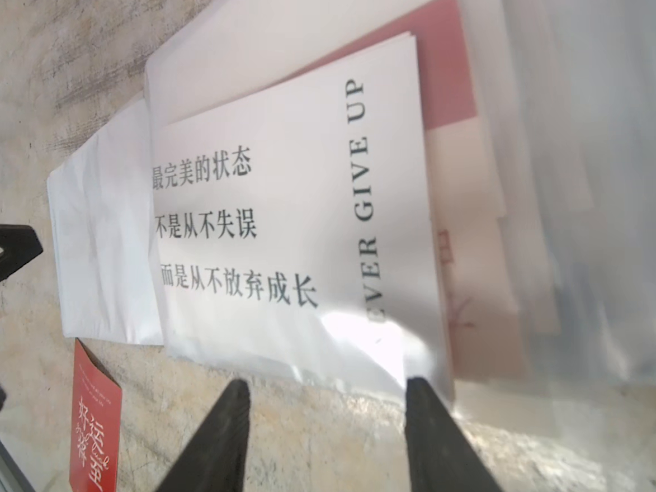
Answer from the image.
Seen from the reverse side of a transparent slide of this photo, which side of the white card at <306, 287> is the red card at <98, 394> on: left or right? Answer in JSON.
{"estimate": "right"}
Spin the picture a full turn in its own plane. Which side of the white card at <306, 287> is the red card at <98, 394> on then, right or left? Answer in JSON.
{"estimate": "left"}
